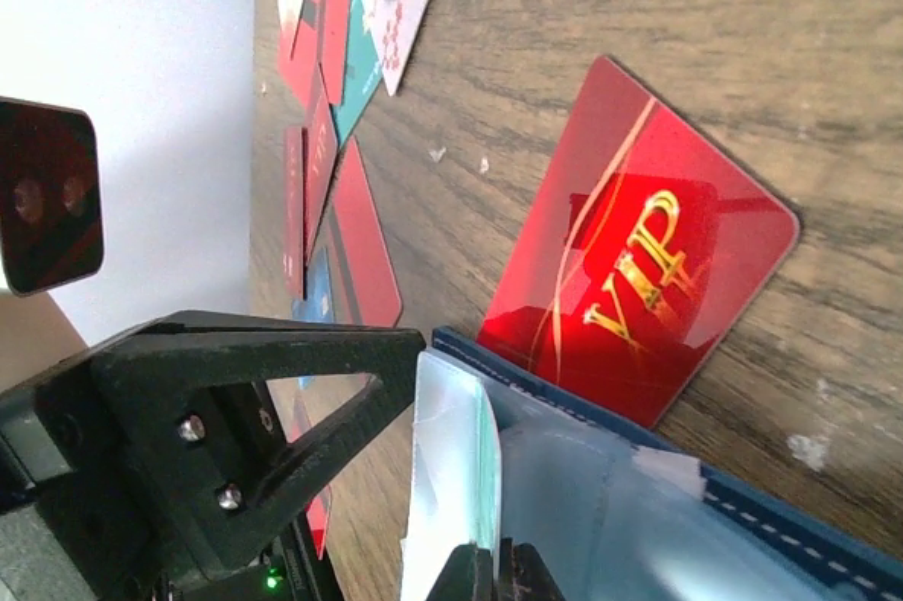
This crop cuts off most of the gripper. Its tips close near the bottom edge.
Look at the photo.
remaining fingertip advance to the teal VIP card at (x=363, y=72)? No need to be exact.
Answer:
17 cm
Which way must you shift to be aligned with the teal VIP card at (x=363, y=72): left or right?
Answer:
Left
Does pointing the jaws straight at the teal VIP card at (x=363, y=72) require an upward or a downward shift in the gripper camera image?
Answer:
Up
